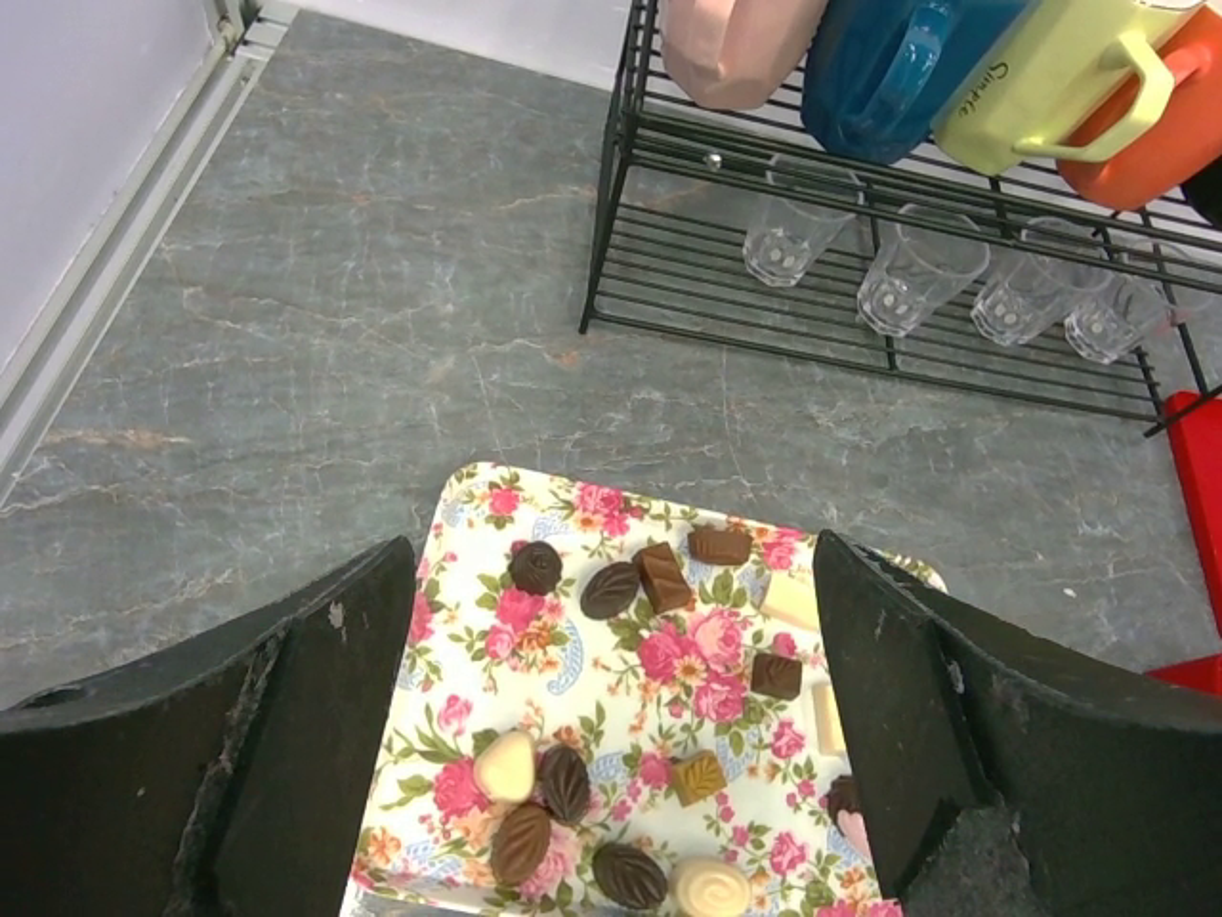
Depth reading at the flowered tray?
about 38.7 centimeters

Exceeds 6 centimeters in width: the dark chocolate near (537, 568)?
no

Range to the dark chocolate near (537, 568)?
about 39.7 centimeters

